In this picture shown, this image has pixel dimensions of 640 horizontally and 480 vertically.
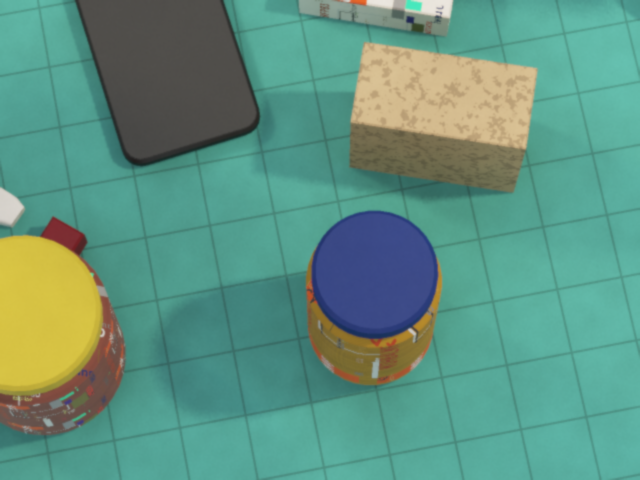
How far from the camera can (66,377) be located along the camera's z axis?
3.372ft

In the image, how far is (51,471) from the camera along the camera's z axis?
1.117 metres

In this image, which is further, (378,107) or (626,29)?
(626,29)

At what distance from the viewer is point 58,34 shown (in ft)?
3.855

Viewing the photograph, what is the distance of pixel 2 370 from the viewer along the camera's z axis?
40.29 inches

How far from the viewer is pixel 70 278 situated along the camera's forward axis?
103.4 centimetres

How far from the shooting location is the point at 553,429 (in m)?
1.121

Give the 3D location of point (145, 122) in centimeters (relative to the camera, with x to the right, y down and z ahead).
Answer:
(-8.8, -5.9, 115.1)

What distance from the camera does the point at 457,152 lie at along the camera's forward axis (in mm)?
1101

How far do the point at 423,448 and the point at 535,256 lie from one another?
113mm

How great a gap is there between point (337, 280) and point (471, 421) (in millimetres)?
139

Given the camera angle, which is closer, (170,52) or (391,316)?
(391,316)

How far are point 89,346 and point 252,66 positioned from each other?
0.688 feet

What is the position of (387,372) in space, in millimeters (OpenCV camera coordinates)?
(32, 64, 1095)

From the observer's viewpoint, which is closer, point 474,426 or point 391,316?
point 391,316

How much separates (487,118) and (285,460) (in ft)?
0.641

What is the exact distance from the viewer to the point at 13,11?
117.8cm
